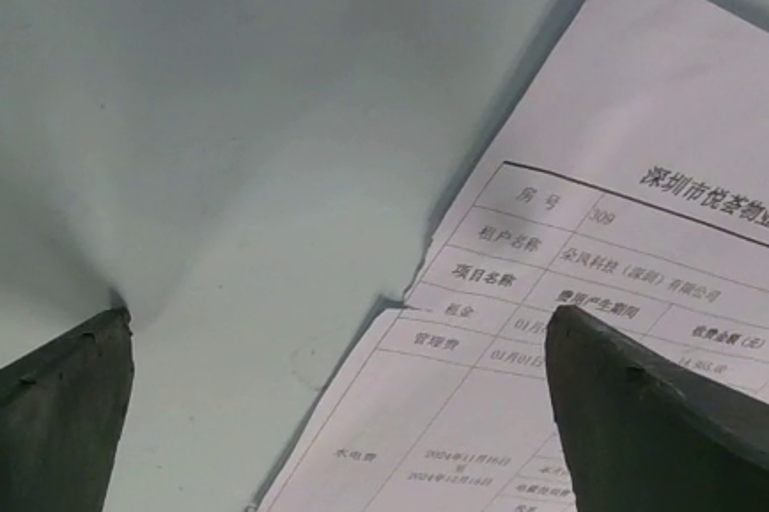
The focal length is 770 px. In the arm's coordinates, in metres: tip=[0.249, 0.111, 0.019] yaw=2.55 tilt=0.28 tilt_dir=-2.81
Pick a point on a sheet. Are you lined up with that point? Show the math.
Sheet: at (711, 193)
Going straight down, the gripper lands at: (327, 293)
Offset right in the image ≈ 0.081 m
Offset up in the image ≈ 0.015 m
Image right, in the arm's axes = (cos(yaw), sin(yaw)) = (cos(2.55), sin(2.55)) = (-0.830, 0.558)
Image up, in the arm's axes = (-sin(yaw), cos(yaw)) = (-0.558, -0.830)
Move = offset right · image right + offset up · image up = 0.081 · (-0.830, 0.558) + 0.015 · (-0.558, -0.830) = (-0.076, 0.033) m
New position = tip + move = (0.249, 0.111) + (-0.076, 0.033) = (0.173, 0.144) m
Distance to move = √((-0.076)² + 0.033²) = 0.083 m
Lined up (within 0.02 m)? 0.083 ≥ 0.02, so no
